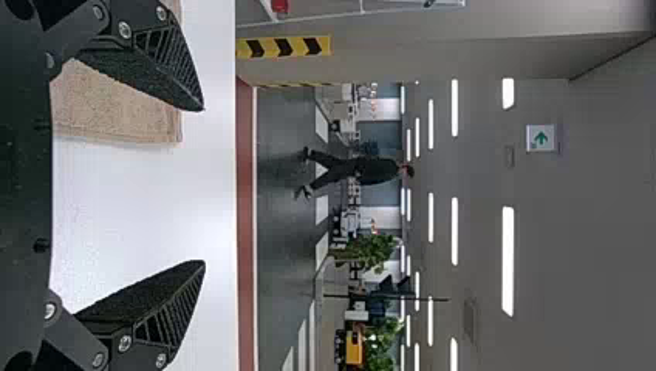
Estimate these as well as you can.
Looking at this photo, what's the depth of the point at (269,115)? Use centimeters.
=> I'd estimate 366.6 centimeters.
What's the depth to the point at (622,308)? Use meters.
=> That's 2.213 meters.
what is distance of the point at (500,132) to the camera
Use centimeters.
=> Around 424.5 centimeters.
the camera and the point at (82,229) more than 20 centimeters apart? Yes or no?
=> Yes.
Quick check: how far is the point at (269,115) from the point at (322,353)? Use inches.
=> 214.2 inches or so.
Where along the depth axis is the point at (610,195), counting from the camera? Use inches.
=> I'd say 91.1 inches.
